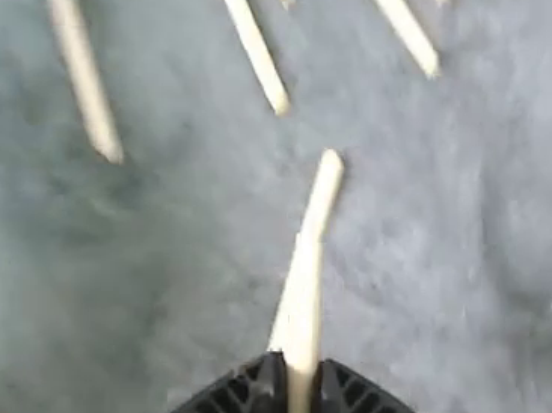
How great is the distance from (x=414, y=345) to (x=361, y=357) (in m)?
0.017

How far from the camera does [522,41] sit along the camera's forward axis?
0.205 m

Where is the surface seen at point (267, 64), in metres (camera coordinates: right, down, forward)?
(-0.002, -0.044, 0.219)

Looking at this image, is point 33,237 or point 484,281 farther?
point 33,237

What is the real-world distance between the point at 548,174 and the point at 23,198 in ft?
0.548

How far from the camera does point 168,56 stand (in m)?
0.229

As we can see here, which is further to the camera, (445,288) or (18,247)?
(18,247)

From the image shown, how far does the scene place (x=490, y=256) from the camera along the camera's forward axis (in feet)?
0.656

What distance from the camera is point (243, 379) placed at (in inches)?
4.51

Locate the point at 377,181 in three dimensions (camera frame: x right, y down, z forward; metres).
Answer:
(0.031, -0.008, 0.210)

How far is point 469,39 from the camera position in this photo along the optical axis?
209 millimetres

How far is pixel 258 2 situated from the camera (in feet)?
0.737

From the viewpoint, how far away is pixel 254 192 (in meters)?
0.218

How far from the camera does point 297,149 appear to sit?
21.6 cm

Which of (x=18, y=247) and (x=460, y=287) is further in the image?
(x=18, y=247)

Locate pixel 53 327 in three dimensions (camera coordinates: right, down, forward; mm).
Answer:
(-72, 40, 226)

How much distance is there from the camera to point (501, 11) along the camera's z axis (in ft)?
0.680

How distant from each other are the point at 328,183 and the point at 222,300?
50mm

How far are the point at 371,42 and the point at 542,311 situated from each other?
9.7 cm

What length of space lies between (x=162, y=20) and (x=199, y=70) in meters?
0.021

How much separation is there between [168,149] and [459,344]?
11.0cm
